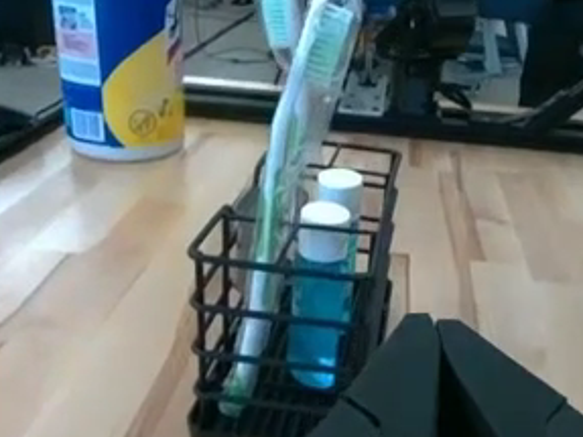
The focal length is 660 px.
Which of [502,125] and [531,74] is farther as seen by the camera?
[531,74]

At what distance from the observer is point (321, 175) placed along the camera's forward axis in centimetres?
33.4

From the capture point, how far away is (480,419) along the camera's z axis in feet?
0.236

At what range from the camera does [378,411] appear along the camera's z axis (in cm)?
7.1

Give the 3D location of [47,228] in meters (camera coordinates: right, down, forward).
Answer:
(-0.175, 0.008, 0.503)

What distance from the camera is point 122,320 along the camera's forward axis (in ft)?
1.324

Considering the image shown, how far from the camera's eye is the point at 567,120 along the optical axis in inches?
29.44

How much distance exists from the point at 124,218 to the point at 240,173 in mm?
130

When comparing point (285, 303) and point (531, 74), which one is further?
point (531, 74)

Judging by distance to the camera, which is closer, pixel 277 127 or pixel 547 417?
pixel 547 417

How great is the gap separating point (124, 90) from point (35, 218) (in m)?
0.149

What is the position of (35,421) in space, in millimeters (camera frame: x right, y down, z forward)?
(-121, 97, 329)

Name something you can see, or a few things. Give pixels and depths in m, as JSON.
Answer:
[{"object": "wrapped green toothbrush", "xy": [309, 82], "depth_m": 0.254}, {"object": "basket", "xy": [263, 425], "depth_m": 0.304}]

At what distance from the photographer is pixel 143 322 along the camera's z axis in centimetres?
40.4

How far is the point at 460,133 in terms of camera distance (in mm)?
724

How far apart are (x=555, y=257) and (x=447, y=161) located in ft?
0.659

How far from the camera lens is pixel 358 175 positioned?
1.105ft

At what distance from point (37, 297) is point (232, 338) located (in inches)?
6.46
